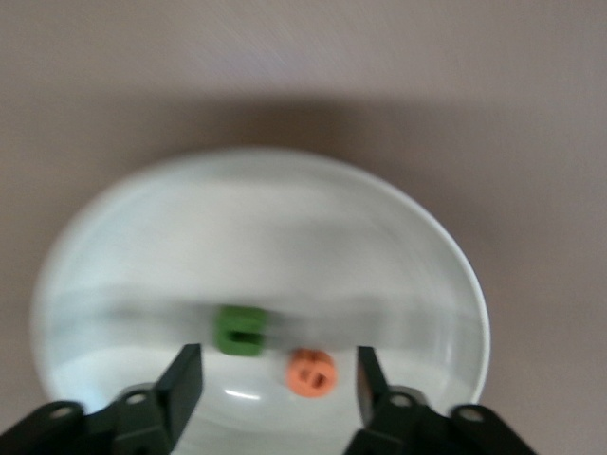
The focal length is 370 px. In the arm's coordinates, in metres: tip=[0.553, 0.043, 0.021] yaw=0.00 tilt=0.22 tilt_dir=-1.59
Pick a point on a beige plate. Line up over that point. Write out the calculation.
Beige plate: pixel (124, 238)
Going straight down, the gripper lands at: (283, 337)
Offset right in the picture ≈ -0.064 m
Offset up in the picture ≈ 0.057 m
Picture right, in the arm's axes = (cos(yaw), sin(yaw)) = (cos(0.00), sin(0.00)) = (1.000, 0.000)
Picture up, in the arm's axes = (-sin(yaw), cos(yaw)) = (0.000, 1.000)
Move = offset right · picture right + offset up · picture up = -0.064 · (1.000, 0.000) + 0.057 · (0.000, 1.000) = (-0.064, 0.057) m
Goal = tip + move = (0.553, 0.043) + (-0.064, 0.057) = (0.489, 0.100) m
Length of the move = √((-0.064)² + 0.057²) = 0.086 m
Lined up before moving (within 0.02 m)? 0.086 ≥ 0.02, so no
